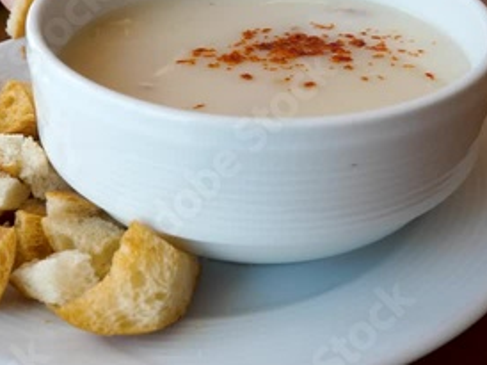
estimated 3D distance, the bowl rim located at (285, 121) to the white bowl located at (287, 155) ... 0.8 cm
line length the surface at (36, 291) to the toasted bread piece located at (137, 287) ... 2.9 cm
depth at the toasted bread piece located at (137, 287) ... 32.1 cm
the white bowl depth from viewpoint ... 31.5 cm
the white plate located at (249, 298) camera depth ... 34.4 cm
